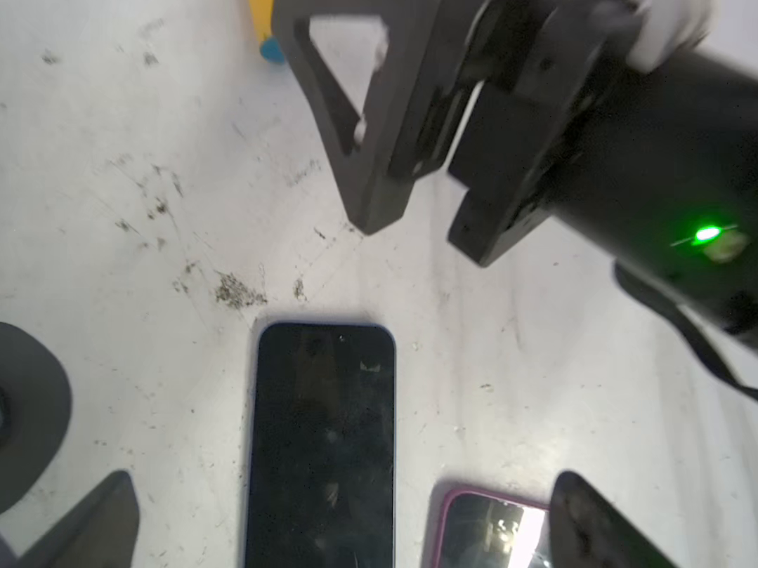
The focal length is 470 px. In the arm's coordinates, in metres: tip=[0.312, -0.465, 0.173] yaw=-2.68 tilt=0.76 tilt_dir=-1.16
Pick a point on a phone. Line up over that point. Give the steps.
Phone: at (321, 473)
Spot straight below the gripper: (336, 428)
Error right in the image ~ -0.008 m
Error up in the image ~ -0.020 m
Image right, in the arm's axes = (cos(yaw), sin(yaw)) = (cos(-2.68), sin(-2.68)) = (-0.895, -0.445)
Image up, in the arm's axes = (-sin(yaw), cos(yaw)) = (0.445, -0.895)
Move = error right * image right + error up * image up = -0.008 * (-0.895, -0.445) + (-0.020) * (0.445, -0.895) = (-0.002, 0.021) m
New position = tip + move = (0.312, -0.465) + (-0.002, 0.021) = (0.310, -0.444) m
Distance to move = sqrt((-0.002)**2 + 0.021**2) = 0.021 m
Lined up to begin with (within 0.02 m)? 0.021 >= 0.02, so no
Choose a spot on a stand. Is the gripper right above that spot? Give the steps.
Stand: at (29, 399)
Spot straight below the gripper: (336, 428)
Error right in the image ~ -0.153 m
Error up in the image ~ 0.014 m
Image right, in the arm's axes = (cos(yaw), sin(yaw)) = (cos(-2.68), sin(-2.68)) = (-0.895, -0.445)
Image up, in the arm's axes = (-sin(yaw), cos(yaw)) = (0.445, -0.895)
Move = error right * image right + error up * image up = -0.153 * (-0.895, -0.445) + 0.014 * (0.445, -0.895) = (0.143, 0.056) m
New position = tip + move = (0.312, -0.465) + (0.143, 0.056) = (0.455, -0.409) m
Distance to move = sqrt(0.143**2 + 0.056**2) = 0.154 m
Lined up (within 0.02 m)? 0.154 >= 0.02, so no
